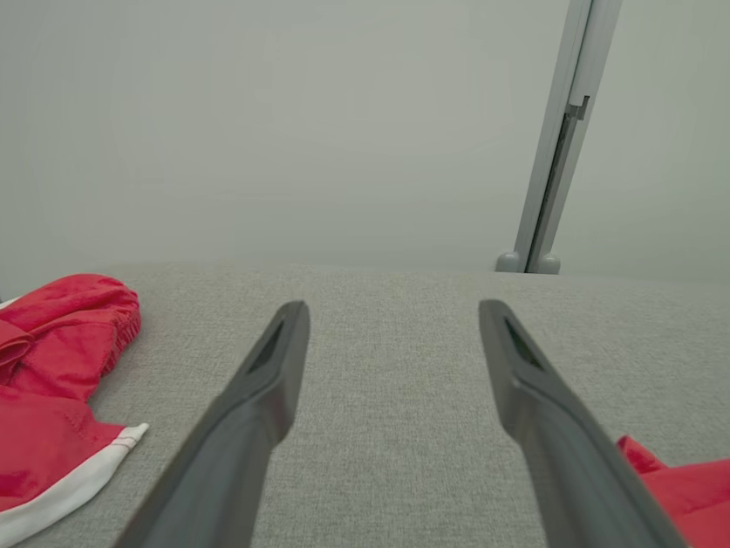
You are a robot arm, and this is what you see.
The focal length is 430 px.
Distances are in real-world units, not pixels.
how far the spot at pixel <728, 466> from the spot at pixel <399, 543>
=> 16.6 cm.
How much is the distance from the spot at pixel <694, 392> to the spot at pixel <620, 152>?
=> 50.9 cm.
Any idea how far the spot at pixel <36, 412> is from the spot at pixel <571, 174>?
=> 70.7 cm.
